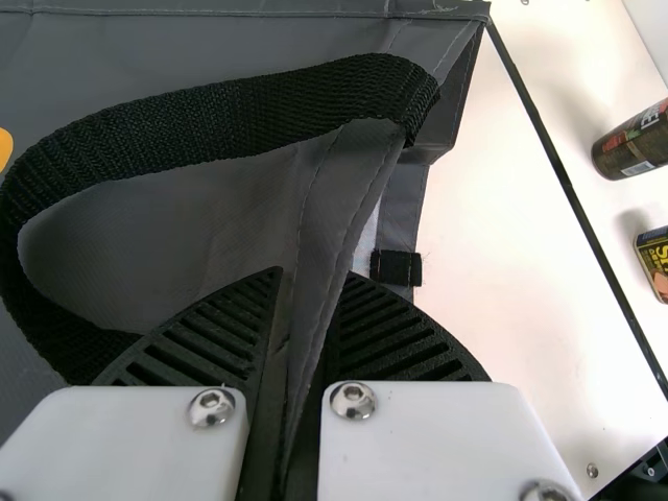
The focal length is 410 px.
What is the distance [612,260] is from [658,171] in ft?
0.588

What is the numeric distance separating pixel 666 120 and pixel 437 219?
0.901 ft

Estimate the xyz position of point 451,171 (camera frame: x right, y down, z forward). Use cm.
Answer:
(12.9, -8.0, 44.8)

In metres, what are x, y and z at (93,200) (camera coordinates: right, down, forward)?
(-0.104, -0.019, 0.174)

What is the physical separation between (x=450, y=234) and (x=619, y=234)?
25.3 cm

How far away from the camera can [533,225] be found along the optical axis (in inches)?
18.42

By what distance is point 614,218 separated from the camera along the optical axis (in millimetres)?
515

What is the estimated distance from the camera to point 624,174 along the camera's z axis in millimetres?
509

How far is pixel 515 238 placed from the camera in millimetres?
454

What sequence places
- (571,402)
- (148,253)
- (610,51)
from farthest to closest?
(610,51), (571,402), (148,253)

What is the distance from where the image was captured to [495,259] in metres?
0.439

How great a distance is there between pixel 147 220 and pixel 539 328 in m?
0.411

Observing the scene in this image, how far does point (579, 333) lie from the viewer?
1.484 feet

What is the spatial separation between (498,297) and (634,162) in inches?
9.88

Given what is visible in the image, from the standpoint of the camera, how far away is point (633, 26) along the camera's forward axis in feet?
2.074

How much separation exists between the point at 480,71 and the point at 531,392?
0.376 meters

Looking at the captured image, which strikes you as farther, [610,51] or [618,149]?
[610,51]

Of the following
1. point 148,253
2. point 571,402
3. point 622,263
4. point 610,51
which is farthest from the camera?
point 610,51

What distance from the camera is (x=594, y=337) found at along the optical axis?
0.458 metres

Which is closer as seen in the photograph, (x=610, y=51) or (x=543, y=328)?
(x=543, y=328)

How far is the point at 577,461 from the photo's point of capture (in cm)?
41.2

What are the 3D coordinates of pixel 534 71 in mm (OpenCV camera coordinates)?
(265, -228, 533)
